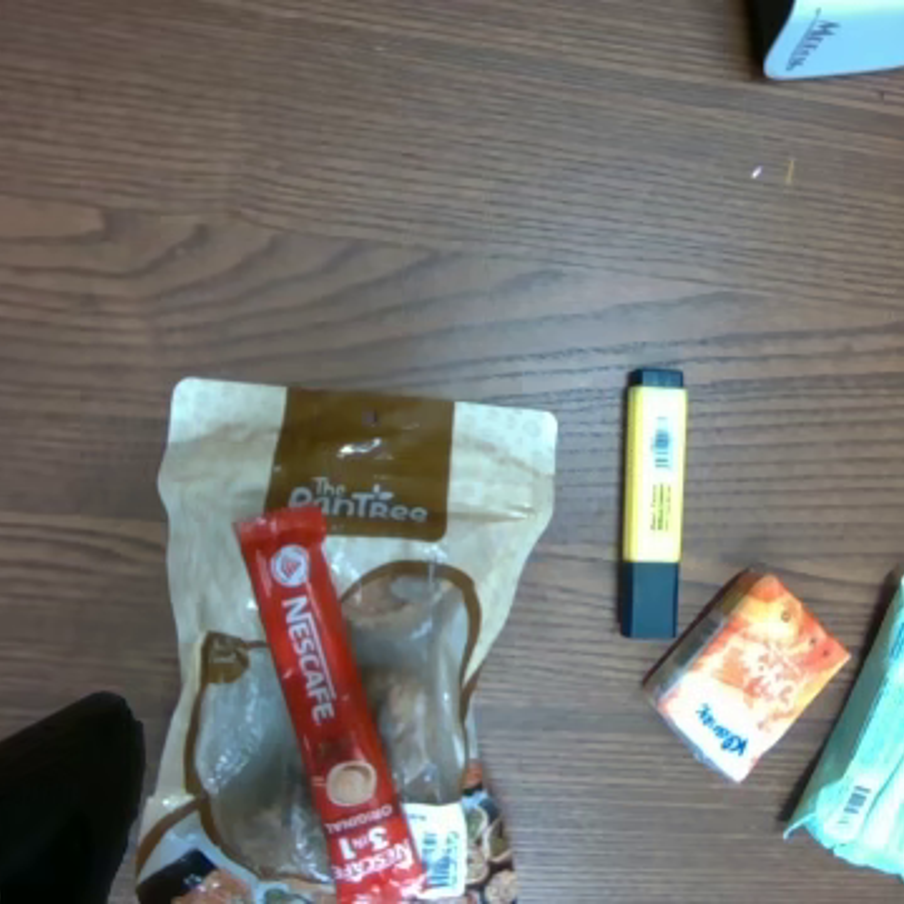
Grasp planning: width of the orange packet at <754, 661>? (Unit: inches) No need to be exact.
3

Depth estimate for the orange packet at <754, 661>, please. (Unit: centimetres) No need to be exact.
35

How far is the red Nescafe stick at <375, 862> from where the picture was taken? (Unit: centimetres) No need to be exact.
31

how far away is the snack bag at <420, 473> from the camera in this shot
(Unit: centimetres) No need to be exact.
33

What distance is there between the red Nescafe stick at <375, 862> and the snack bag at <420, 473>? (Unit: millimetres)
150

